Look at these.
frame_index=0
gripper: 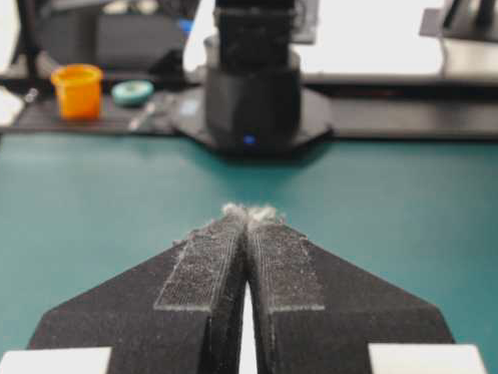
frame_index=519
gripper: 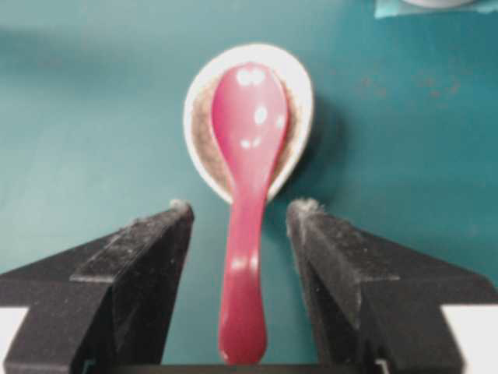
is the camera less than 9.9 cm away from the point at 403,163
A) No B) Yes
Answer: A)
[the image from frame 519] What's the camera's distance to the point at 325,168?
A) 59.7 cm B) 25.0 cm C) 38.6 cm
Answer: B)
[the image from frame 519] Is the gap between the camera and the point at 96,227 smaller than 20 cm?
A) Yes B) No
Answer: B)
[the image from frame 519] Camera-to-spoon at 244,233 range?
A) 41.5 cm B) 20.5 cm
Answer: B)
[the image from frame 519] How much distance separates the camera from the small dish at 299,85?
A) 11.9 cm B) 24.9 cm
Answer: B)
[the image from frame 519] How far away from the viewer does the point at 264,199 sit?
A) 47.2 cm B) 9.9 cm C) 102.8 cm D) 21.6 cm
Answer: D)
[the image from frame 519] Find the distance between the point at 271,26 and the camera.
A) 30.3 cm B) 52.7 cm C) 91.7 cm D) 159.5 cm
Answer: A)
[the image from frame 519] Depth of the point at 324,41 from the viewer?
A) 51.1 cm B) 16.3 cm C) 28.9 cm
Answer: C)
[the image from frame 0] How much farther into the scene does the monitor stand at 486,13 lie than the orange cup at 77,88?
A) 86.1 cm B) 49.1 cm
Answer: B)
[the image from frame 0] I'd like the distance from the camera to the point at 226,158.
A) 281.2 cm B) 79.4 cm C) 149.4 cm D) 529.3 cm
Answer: B)
